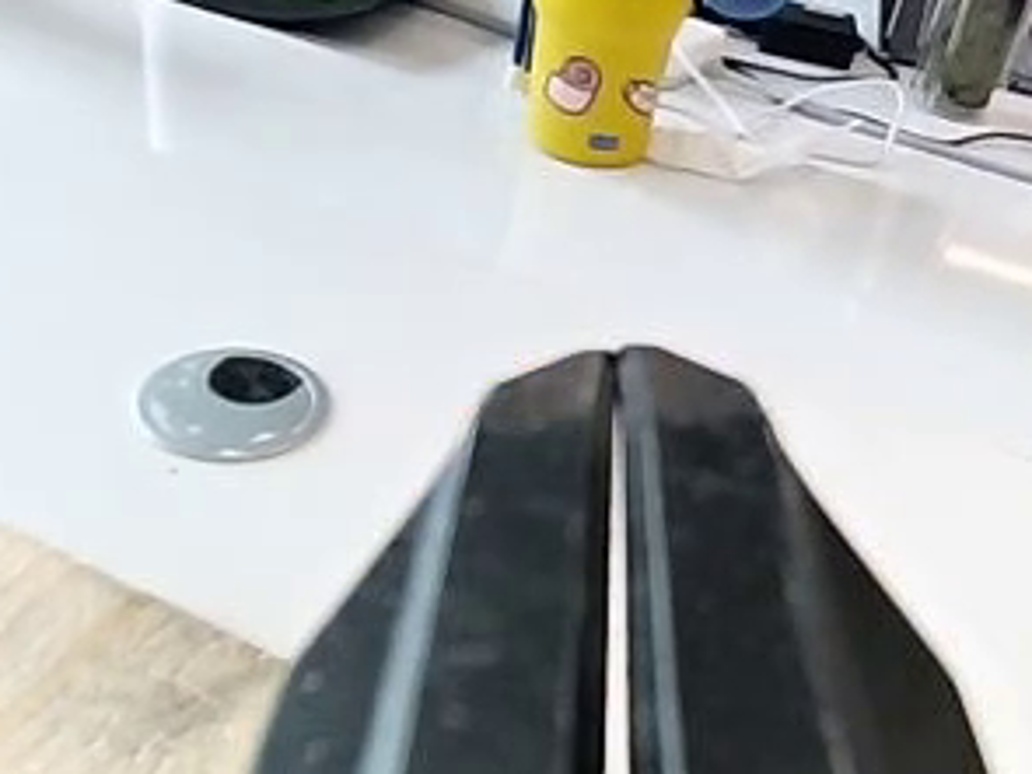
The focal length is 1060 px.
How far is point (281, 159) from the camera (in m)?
0.500
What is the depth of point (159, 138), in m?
0.496
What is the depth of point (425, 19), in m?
0.729
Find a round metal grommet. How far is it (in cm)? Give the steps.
Pixel: (232, 401)
Edges: (138, 404), (327, 404)
Span in the image = 327 − 138 = 189 px
True span ≈ 5.7 cm
Depth = focal length × true span / span in the image = 1060 × 5.7 / 189 = 32.0 cm
